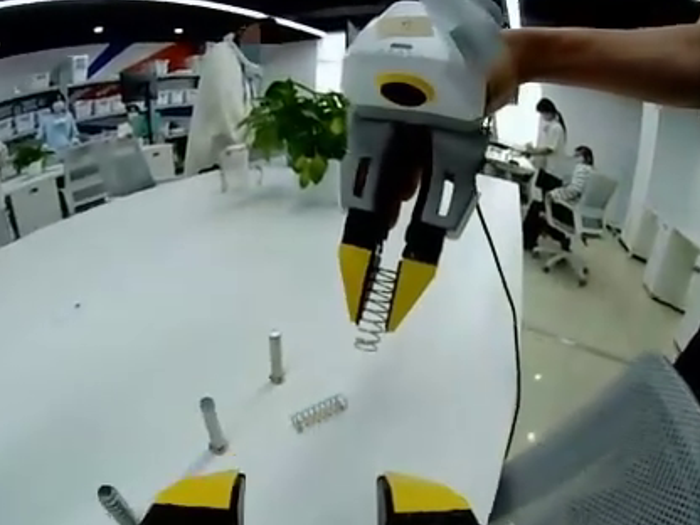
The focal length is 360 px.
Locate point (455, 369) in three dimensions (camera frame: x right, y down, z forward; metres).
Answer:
(0.121, 0.117, 0.378)

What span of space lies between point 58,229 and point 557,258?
11.537 feet

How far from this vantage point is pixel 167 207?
89.5 cm

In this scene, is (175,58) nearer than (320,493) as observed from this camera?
No

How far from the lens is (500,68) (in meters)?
0.20

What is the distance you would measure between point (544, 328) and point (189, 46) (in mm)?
6447

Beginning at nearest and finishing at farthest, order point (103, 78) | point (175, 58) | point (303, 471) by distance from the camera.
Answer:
point (303, 471) → point (103, 78) → point (175, 58)

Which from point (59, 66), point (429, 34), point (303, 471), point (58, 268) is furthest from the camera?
point (59, 66)

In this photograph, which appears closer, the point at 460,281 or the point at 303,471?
the point at 303,471

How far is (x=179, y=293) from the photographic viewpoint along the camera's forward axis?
0.48 metres

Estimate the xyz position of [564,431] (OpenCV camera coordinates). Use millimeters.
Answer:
(175, 125, 223)

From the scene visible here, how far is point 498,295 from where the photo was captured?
0.55m

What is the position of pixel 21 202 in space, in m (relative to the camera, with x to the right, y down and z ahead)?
(-2.433, -0.579, 1.811)

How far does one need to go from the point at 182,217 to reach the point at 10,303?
1.548ft

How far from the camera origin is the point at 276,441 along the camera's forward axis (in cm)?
27.1

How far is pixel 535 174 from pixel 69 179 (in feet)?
13.21

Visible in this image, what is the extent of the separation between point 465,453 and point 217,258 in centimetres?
50.2

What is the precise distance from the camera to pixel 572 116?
13.521 ft

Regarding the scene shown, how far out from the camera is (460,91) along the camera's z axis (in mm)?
154

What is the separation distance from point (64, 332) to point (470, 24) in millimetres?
540

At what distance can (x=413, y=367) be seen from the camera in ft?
1.24

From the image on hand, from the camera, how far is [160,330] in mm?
398

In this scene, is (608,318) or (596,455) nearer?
(596,455)
